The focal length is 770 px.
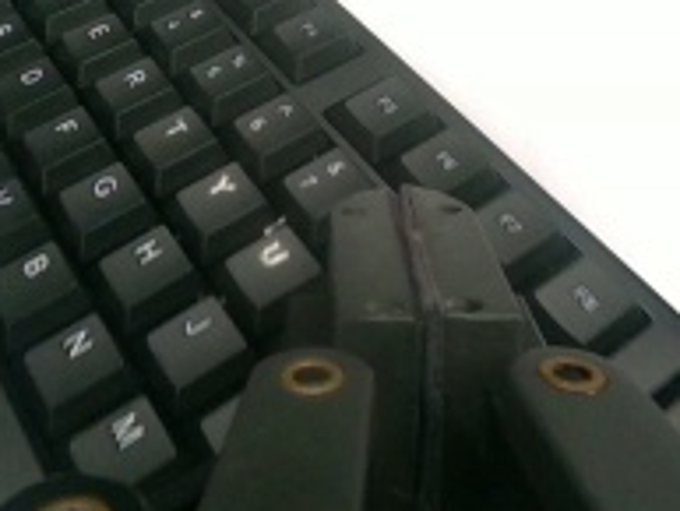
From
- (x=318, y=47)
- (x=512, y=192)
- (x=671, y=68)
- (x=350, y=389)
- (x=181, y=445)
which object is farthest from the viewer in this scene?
(x=671, y=68)

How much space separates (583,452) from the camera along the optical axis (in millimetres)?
63

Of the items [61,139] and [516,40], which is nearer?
[61,139]

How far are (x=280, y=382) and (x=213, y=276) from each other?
0.247 ft

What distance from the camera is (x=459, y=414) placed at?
0.267ft

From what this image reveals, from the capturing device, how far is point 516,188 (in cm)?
15.2

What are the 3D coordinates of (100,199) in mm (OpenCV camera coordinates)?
(-47, -11, 150)

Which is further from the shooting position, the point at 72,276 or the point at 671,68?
the point at 671,68

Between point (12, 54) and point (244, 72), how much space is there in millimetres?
55

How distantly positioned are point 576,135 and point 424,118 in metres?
0.05

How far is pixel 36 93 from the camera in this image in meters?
0.17

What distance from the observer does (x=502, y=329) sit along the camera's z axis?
3.16 inches

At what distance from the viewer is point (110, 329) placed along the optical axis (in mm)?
140

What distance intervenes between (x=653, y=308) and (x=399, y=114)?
0.204 ft

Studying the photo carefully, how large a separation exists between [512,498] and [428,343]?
17 millimetres

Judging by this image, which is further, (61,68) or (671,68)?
(671,68)

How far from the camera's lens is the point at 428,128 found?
0.527ft

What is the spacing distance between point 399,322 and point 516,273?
0.07m

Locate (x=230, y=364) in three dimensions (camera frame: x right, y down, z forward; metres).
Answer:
(-0.019, 0.018, 0.132)

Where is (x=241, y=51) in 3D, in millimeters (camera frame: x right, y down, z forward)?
(-22, -46, 171)

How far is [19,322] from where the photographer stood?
0.14 meters

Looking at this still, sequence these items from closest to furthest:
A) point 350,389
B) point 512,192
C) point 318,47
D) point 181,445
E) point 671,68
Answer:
point 350,389
point 181,445
point 512,192
point 318,47
point 671,68

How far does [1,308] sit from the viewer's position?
0.452 feet
